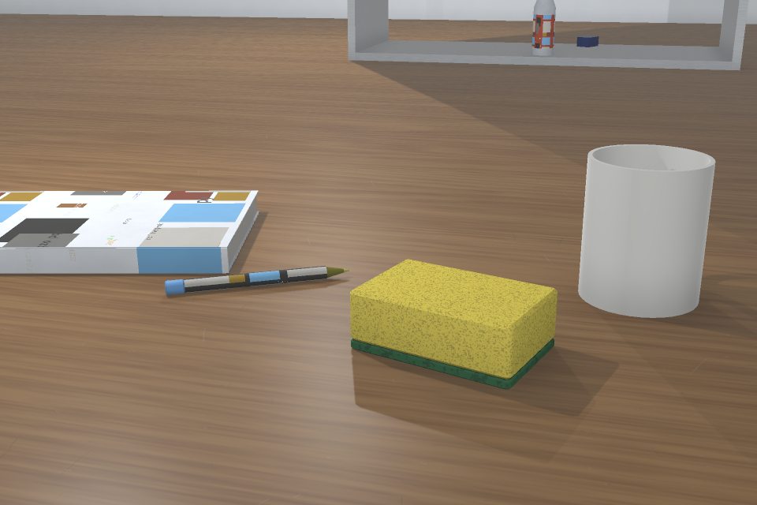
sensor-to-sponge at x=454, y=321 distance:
515 mm
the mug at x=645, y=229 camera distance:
589 mm
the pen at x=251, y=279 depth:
663 mm
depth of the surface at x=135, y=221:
758 mm
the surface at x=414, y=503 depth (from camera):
406 mm
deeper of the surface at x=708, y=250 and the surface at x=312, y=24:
the surface at x=312, y=24
